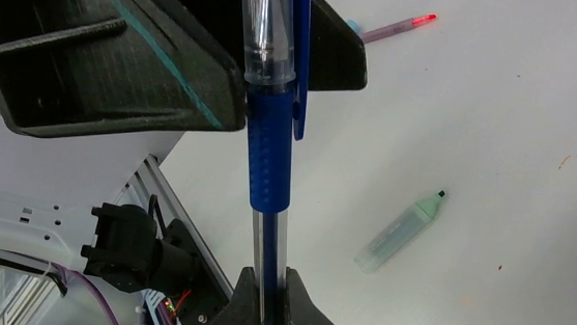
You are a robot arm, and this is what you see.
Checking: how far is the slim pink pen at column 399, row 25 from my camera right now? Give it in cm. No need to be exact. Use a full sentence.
Seen from the camera, the slim pink pen at column 399, row 25 lies at a depth of 47 centimetres.
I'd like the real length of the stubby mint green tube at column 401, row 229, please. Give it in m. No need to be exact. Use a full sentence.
Along its longest axis, the stubby mint green tube at column 401, row 229 measures 0.10 metres.
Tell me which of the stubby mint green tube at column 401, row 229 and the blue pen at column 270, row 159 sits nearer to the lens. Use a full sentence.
Comparing how far the stubby mint green tube at column 401, row 229 and the blue pen at column 270, row 159 are from the camera, the nearer is the blue pen.
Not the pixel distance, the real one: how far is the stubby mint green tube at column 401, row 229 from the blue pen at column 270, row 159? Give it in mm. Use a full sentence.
Going straight from the stubby mint green tube at column 401, row 229 to the blue pen at column 270, row 159 covers 303 millimetres.
